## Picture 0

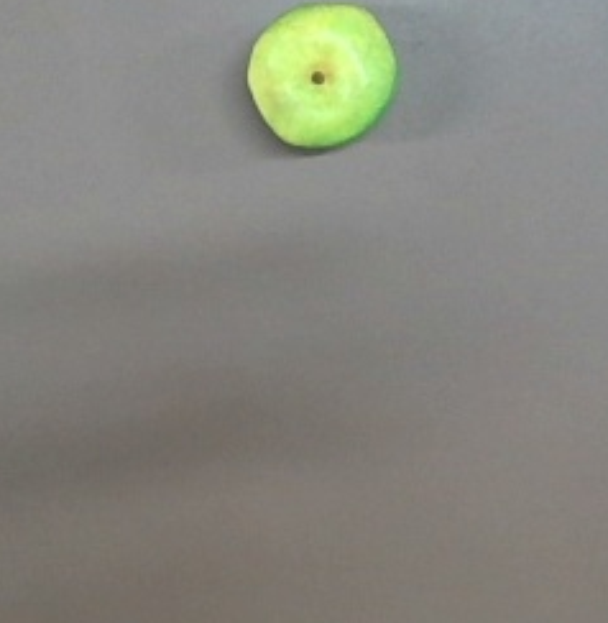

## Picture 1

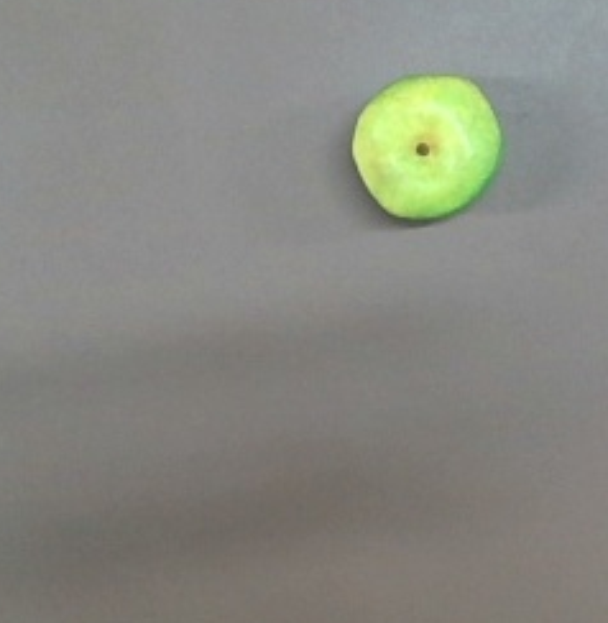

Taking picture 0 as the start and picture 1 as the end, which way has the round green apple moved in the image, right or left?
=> right
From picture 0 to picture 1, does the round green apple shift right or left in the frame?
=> right
